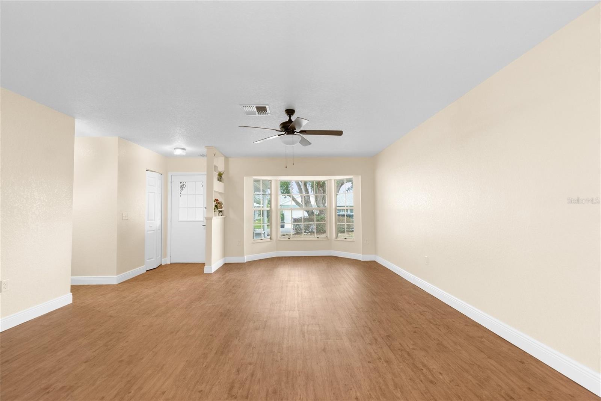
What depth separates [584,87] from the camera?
2.02 metres

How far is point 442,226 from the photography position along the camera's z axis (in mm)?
3879

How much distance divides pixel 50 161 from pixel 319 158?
5.08 m

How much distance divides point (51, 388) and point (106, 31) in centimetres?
259

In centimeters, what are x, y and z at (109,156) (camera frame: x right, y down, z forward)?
(-330, -76, 496)

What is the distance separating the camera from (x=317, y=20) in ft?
6.57

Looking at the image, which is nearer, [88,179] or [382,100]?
[382,100]

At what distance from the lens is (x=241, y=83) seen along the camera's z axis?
116 inches

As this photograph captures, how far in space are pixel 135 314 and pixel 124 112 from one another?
2.57 metres

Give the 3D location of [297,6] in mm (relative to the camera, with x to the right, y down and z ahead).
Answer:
(-21, -1261, 1865)

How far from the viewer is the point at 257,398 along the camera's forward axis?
1888mm

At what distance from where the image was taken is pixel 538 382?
2045 mm

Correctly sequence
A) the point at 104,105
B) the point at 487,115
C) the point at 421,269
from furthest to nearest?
the point at 421,269
the point at 104,105
the point at 487,115

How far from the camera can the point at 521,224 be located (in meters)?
2.54

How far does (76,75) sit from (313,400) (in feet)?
11.5

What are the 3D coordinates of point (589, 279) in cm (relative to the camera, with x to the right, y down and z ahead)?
(199, 54, 198)

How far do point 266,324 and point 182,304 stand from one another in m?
1.39

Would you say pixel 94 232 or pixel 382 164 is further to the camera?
pixel 382 164

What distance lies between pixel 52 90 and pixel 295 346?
12.1 ft

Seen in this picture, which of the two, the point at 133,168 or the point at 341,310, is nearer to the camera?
the point at 341,310

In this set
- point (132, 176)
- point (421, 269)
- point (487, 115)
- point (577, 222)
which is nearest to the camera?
point (577, 222)

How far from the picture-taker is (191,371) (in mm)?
2238

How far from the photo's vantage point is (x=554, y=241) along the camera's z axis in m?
2.23
